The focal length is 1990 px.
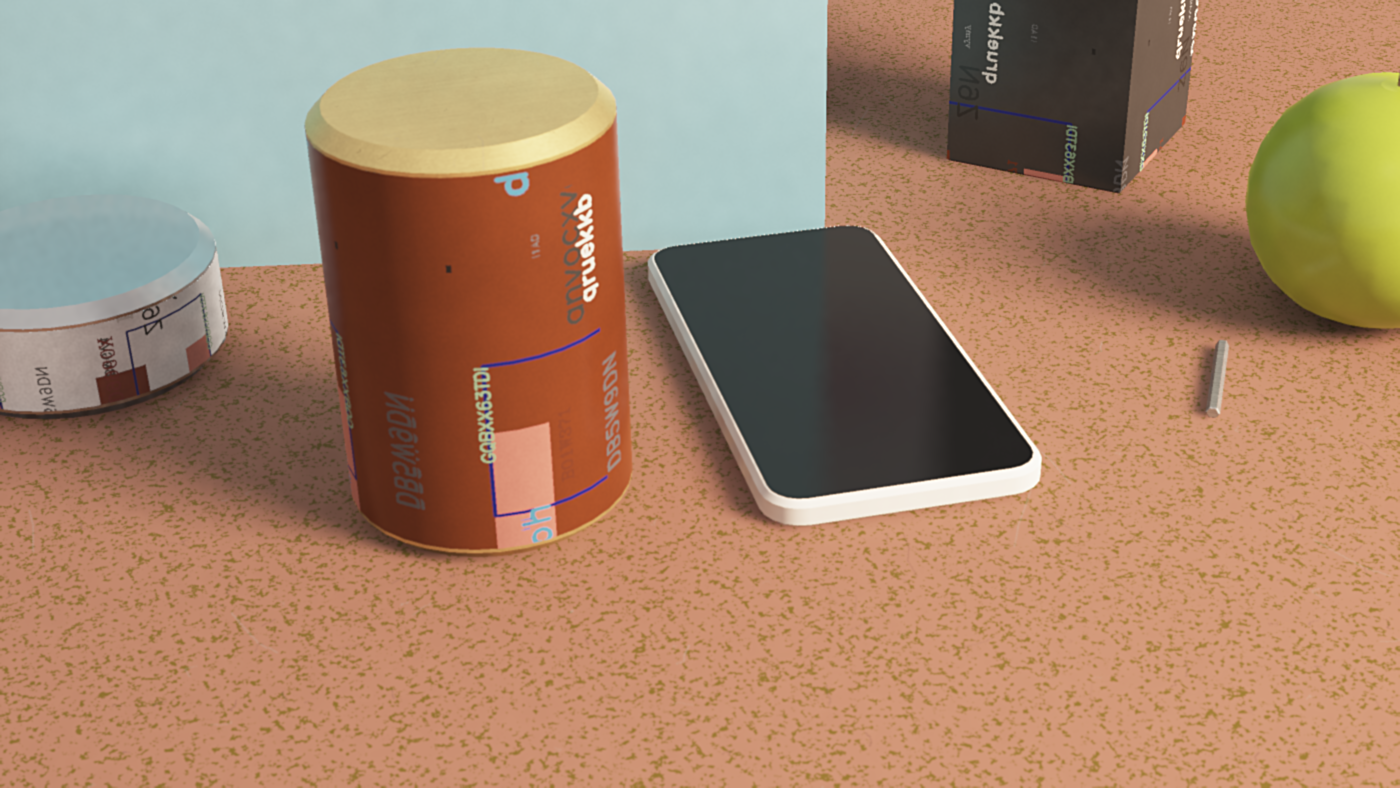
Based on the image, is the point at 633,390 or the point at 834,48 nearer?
the point at 633,390

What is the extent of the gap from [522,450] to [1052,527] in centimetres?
13.6

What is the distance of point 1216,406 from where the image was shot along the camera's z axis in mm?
549

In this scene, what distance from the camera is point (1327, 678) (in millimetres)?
450

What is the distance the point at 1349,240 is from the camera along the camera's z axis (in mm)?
556

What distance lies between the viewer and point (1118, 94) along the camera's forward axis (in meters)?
0.664

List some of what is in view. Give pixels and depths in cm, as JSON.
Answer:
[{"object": "can", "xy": [475, 295], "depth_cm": 45.8}, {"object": "phone", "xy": [836, 378], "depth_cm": 55.7}]

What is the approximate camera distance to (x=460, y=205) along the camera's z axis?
0.446m

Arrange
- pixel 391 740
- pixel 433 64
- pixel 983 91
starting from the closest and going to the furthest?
pixel 391 740 → pixel 433 64 → pixel 983 91

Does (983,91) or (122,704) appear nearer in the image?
(122,704)

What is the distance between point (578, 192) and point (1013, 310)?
195 millimetres

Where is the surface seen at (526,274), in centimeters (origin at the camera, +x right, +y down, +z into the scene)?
(-4.0, -2.8, 45.9)

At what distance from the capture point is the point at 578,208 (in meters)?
0.461

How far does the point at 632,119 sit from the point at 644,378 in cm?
9.7

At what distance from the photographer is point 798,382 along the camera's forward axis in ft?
1.823

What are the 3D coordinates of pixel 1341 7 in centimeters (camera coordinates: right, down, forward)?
(27.1, -16.4, 84.2)

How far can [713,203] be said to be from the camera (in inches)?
25.33

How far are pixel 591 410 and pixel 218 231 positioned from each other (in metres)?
0.206
